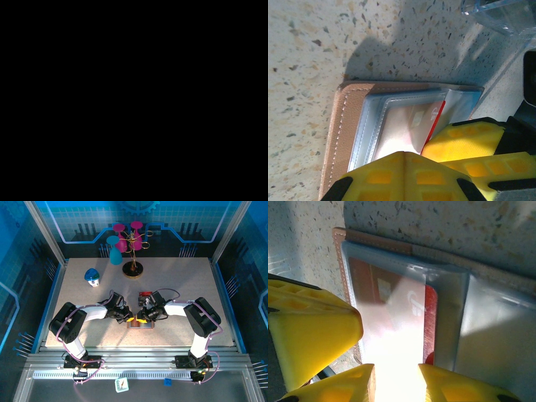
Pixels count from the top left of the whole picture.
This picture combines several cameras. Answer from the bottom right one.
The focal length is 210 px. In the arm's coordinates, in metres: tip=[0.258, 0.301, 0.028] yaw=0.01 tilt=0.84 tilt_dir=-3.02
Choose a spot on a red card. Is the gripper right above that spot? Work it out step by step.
Red card: pixel (430, 310)
Spot straight below the gripper: (414, 359)
Offset right in the picture ≈ 0.007 m
Offset up in the picture ≈ 0.033 m
Picture right, in the arm's axes = (cos(yaw), sin(yaw)) = (cos(0.01), sin(0.01)) = (1.000, 0.010)
Picture up, in the arm's axes = (-sin(yaw), cos(yaw)) = (-0.010, 1.000)
Move = offset right · picture right + offset up · picture up = 0.007 · (1.000, 0.010) + 0.033 · (-0.010, 1.000) = (0.007, 0.033) m
Target = tip + move = (0.258, 0.301) + (0.007, 0.033) = (0.265, 0.334) m
Distance to move = √(0.007² + 0.033²) = 0.034 m
Lined up (within 0.02 m)? 0.034 ≥ 0.02, so no
